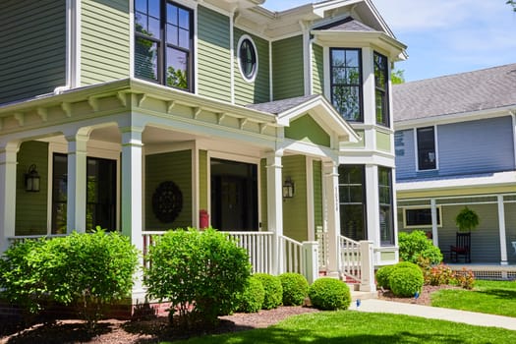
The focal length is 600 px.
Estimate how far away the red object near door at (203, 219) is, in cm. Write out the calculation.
Opposite edges: (203, 209), (203, 229)
True size ≈ 40.8 cm
Size in pixels = 229 − 209 = 20 px
Distance = focal length × true size ÷ size in pixels = 600 × 40.8 ÷ 20 = 1224.0 cm
